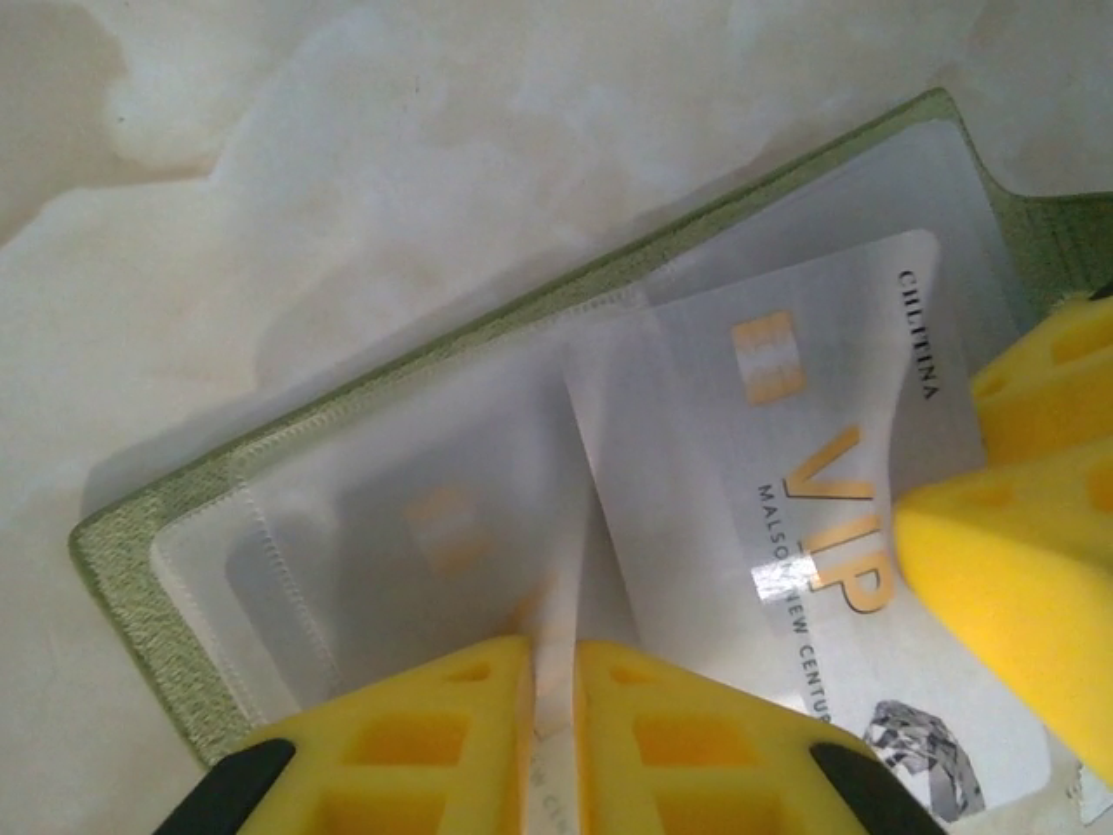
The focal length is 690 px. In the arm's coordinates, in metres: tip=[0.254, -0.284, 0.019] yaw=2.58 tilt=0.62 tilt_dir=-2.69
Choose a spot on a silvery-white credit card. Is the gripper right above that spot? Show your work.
Silvery-white credit card: pixel (759, 413)
Spot straight below the gripper: (550, 673)
Gap right in the image ≈ 0.024 m
Gap up in the image ≈ 0.035 m
Image right, in the arm's axes = (cos(yaw), sin(yaw)) = (cos(2.58), sin(2.58)) = (-0.846, 0.533)
Image up, in the arm's axes = (-sin(yaw), cos(yaw)) = (-0.533, -0.846)
Move = gap right × image right + gap up × image up = 0.024 × (-0.846, 0.533) + 0.035 × (-0.533, -0.846) = (-0.039, -0.017) m
New position = tip + move = (0.254, -0.284) + (-0.039, -0.017) = (0.215, -0.301) m
Distance to move = √((-0.039)² + (-0.017)²) = 0.043 m
Lined up (within 0.02 m)? 0.043 ≥ 0.02, so no
